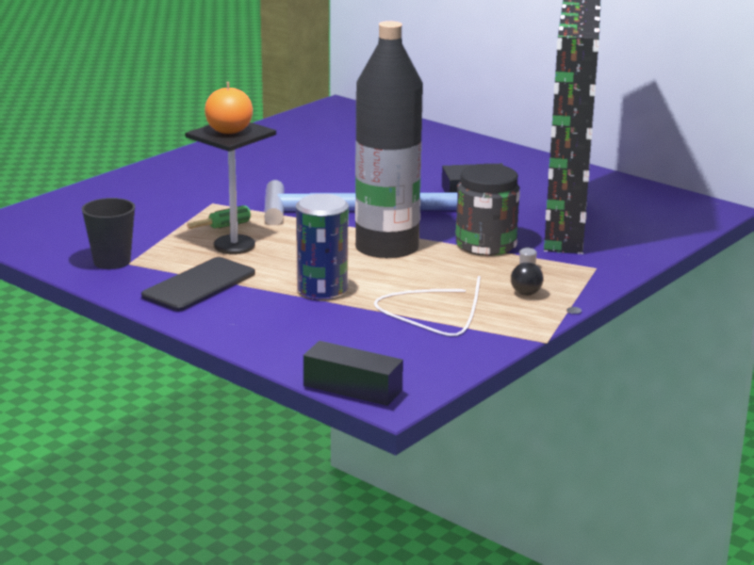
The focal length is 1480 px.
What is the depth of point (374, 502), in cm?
286.8
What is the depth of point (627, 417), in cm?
245.5
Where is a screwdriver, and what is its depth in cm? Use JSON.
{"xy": [222, 218], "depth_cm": 206.8}
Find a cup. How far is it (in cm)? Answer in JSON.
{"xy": [109, 231], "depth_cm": 191.7}
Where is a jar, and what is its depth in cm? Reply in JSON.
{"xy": [487, 209], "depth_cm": 196.8}
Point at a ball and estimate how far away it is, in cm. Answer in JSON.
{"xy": [527, 279], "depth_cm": 186.4}
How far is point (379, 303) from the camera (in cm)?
186.3
